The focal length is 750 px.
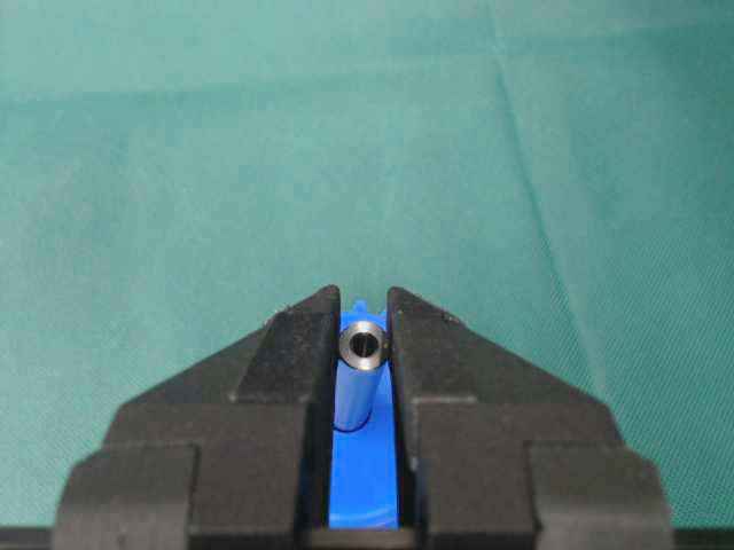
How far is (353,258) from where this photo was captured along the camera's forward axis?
10.92 inches

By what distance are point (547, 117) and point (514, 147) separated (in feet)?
0.070

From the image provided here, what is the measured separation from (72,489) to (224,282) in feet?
0.642

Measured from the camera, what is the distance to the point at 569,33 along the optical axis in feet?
1.071

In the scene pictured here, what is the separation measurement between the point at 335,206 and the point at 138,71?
0.109 metres

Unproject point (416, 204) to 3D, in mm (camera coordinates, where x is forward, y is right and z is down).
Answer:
(288, 21, -32)

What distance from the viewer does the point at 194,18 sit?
0.331 meters

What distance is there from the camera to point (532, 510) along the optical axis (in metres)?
0.078

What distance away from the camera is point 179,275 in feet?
0.900

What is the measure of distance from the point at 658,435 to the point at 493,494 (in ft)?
0.620

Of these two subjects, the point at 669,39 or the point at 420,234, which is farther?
the point at 669,39

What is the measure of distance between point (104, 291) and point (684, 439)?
20.7 cm

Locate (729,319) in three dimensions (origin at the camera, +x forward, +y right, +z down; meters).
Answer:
(0.265, 0.131, 0.012)

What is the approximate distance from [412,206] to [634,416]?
110mm

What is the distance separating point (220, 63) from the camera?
320 millimetres

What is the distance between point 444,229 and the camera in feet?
0.928

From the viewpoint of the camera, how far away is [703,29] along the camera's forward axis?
32.7 centimetres

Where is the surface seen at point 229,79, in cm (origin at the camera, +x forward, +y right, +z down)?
(31.6, -5.6, -8.8)

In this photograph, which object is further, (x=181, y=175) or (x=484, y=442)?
(x=181, y=175)

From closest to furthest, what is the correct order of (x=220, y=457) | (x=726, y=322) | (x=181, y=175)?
(x=220, y=457) → (x=726, y=322) → (x=181, y=175)

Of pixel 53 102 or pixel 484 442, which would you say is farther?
pixel 53 102

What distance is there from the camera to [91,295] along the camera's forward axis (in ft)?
0.889

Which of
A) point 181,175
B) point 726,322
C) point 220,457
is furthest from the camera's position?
point 181,175
